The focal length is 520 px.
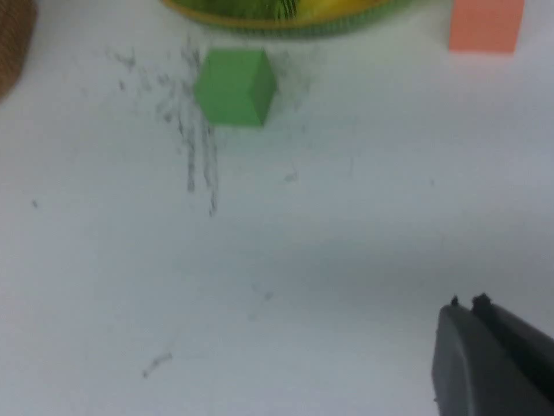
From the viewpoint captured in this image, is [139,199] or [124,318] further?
[139,199]

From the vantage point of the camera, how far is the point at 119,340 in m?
0.264

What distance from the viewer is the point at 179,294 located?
0.883 feet

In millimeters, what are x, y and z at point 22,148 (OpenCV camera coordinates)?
(-168, -39, 344)

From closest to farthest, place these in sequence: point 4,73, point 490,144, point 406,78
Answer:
point 490,144 < point 406,78 < point 4,73

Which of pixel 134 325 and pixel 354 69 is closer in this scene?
pixel 134 325

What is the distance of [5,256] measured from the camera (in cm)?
30.4

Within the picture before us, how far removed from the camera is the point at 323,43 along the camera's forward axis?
0.335 metres

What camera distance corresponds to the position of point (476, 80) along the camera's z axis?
297mm

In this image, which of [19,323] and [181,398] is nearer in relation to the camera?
[181,398]

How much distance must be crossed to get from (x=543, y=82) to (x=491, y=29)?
40mm

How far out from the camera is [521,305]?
233mm

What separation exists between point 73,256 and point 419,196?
0.192 metres

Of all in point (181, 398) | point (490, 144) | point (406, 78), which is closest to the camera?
point (181, 398)

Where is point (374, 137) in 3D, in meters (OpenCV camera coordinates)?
(0.054, -0.039, 0.292)

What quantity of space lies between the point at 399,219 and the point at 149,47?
8.65 inches

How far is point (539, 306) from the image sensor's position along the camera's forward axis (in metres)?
0.231

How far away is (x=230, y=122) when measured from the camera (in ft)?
1.031

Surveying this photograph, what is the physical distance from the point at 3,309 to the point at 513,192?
0.275 metres

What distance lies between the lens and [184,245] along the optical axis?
0.283m

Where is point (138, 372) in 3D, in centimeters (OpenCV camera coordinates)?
(-6.7, 8.0, 25.3)

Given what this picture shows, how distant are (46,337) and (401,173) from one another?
20.6cm

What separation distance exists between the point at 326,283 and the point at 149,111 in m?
0.168
